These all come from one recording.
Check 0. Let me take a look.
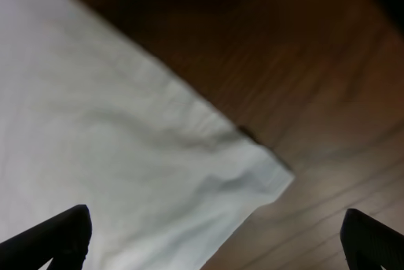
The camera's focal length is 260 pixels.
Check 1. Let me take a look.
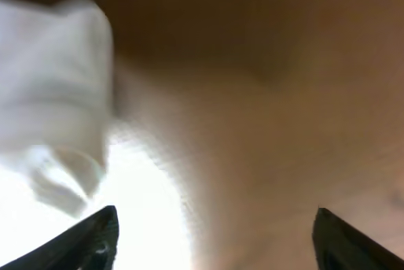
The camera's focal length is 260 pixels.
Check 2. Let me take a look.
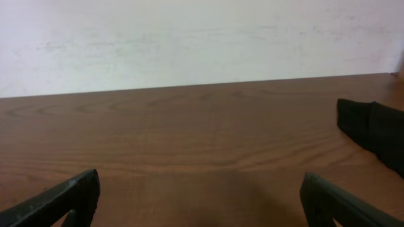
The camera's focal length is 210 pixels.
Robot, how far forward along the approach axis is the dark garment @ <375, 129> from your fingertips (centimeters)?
24.8
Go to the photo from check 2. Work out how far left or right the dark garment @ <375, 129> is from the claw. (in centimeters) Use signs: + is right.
31.1
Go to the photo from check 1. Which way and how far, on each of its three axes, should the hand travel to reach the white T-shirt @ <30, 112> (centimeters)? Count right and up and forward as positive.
-8.8, 3.1, 4.1
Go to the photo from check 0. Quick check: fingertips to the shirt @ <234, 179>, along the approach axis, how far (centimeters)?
10.2
